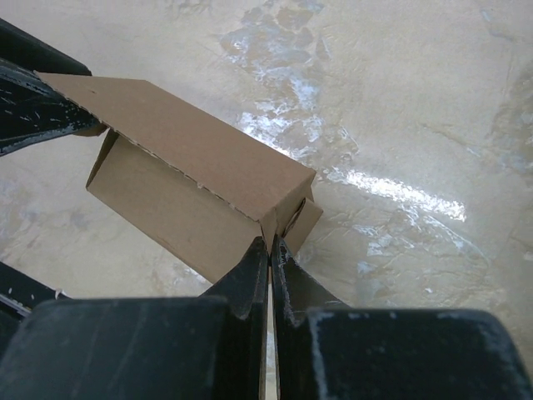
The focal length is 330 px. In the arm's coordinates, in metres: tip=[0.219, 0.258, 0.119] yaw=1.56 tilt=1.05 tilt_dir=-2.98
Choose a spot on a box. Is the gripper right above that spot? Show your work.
Box: pixel (206, 206)
Where the gripper would land: (309, 248)
Gap right in the picture: about -0.034 m
Gap up in the picture: about 0.019 m
Picture right, in the arm's axes = (cos(yaw), sin(yaw)) = (cos(1.56), sin(1.56)) = (0.011, 1.000)
Picture up, in the arm's axes = (-sin(yaw), cos(yaw)) = (-1.000, 0.011)
Move = gap right * picture right + gap up * picture up = -0.034 * (0.011, 1.000) + 0.019 * (-1.000, 0.011) = (-0.019, -0.034) m
Goal = tip + move = (0.219, 0.258) + (-0.019, -0.034) = (0.200, 0.224) m
Length of the move = sqrt((-0.019)^2 + (-0.034)^2) = 0.039 m
Lined up (within 0.02 m)? 0.039 >= 0.02, so no
